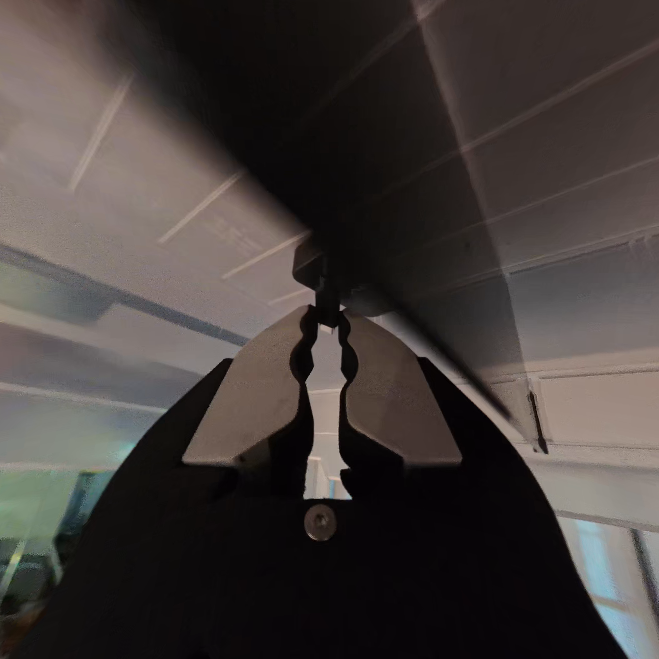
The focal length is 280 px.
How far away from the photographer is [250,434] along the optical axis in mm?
69

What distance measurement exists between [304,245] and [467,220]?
6.9 cm

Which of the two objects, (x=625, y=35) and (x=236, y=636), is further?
(x=625, y=35)

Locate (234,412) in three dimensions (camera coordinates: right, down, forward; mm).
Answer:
(-26, 23, 75)

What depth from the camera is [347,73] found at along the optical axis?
0.071 meters

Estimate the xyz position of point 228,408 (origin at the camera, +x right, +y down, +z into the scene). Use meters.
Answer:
(-0.028, 0.022, 0.076)

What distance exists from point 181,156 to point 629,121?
0.134m

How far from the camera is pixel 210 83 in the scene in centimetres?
7.5

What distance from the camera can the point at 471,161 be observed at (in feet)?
0.289

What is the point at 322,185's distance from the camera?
10.1 cm

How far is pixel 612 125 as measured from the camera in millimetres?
76

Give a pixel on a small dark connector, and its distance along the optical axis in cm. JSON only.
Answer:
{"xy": [327, 303], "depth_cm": 12.9}

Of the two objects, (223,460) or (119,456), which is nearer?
(223,460)

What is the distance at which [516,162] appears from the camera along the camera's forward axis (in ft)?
0.286

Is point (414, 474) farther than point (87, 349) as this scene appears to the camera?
No

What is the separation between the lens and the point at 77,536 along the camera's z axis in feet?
14.679

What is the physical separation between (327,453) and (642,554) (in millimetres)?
2477

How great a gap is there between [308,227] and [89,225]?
0.104m
